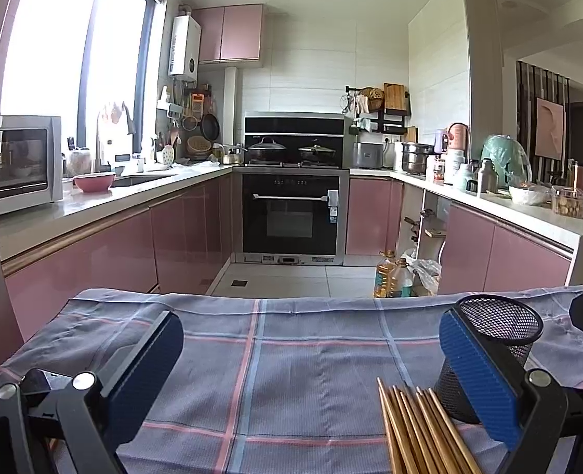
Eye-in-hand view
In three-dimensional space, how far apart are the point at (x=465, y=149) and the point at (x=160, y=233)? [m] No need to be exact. They're about 1.72 m apart.
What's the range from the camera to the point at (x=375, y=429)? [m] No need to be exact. I'd say 0.24 m.
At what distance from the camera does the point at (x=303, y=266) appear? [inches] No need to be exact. It's roughly 103 in from the lens.
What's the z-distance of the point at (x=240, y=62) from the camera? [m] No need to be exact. The camera is 2.55 m from the point at (x=240, y=62).
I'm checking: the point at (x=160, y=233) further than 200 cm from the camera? no
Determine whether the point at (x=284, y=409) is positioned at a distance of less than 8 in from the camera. no
